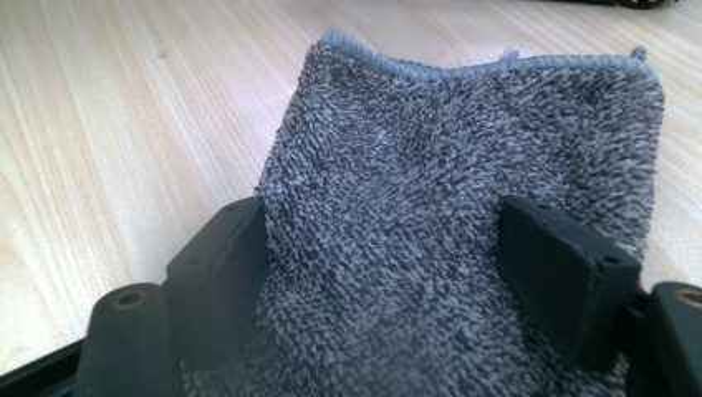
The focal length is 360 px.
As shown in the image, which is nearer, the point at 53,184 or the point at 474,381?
the point at 474,381

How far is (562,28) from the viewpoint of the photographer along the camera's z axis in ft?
0.526

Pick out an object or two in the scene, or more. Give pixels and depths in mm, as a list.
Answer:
- grey cloth (462, 191): 89 mm

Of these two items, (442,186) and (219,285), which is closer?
(219,285)

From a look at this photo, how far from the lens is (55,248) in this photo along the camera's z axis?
0.122 metres

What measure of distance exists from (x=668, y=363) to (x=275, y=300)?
6.9 centimetres

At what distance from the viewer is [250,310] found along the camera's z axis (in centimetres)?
7.9

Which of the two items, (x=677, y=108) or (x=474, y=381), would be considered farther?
(x=677, y=108)

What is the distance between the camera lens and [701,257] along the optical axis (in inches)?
4.34

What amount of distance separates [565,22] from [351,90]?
0.403ft

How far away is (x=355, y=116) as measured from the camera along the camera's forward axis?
0.103 meters

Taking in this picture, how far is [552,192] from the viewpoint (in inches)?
3.42

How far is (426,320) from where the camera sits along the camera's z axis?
0.077 m

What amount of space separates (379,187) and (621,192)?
0.182 feet

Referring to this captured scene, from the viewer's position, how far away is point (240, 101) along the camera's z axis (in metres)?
0.149

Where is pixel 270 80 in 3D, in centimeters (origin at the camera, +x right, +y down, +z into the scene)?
(-3.4, -5.0, 15.4)

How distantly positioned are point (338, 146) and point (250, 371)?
0.191 feet

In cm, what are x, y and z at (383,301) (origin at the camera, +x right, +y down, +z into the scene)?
(0.7, 2.3, 8.0)
